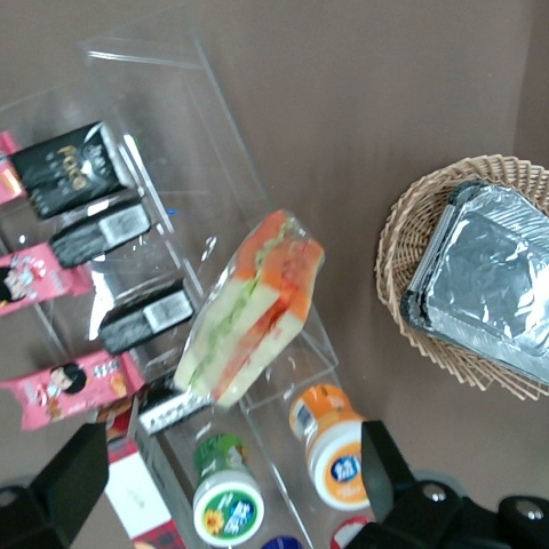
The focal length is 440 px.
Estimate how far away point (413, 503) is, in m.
0.09
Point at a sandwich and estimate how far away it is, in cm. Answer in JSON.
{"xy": [251, 303], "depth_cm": 23.1}
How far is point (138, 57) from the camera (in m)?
0.43
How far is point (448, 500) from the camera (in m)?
0.09
